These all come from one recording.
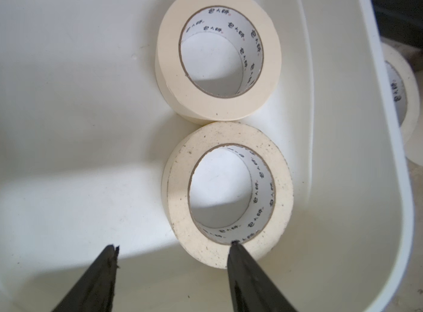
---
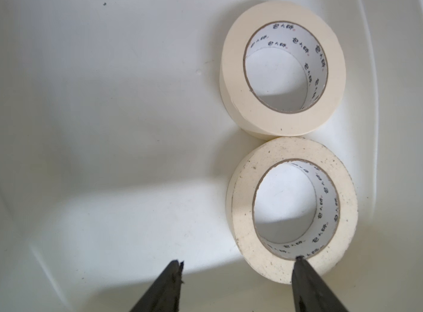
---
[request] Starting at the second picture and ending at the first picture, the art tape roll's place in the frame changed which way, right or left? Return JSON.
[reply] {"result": "left"}
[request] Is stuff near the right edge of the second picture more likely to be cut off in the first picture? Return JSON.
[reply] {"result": "no"}
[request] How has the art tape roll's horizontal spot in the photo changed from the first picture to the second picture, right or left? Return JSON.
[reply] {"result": "right"}
